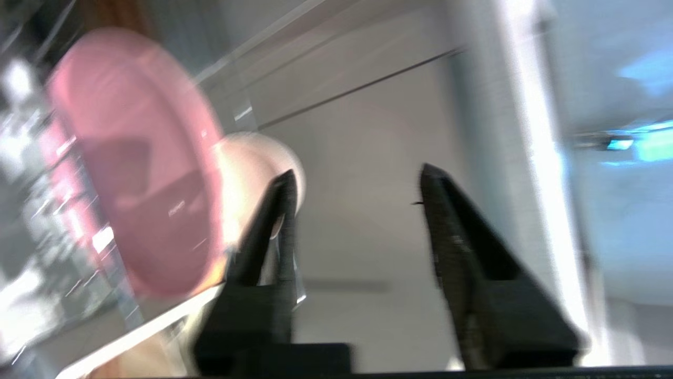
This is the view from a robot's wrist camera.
nearer the camera, the plate at (136, 162) or the spot at (415, 88) = plate at (136, 162)
measured depth of the bowl at (252, 168) (metres) = 0.377
dist the spot at (164, 219) to the bowl at (252, 168) (metres) = 0.111
depth reading for the spot at (164, 219) (metres) = 0.295
distance between the plate at (136, 162) and the spot at (257, 175) (metres) = 0.119
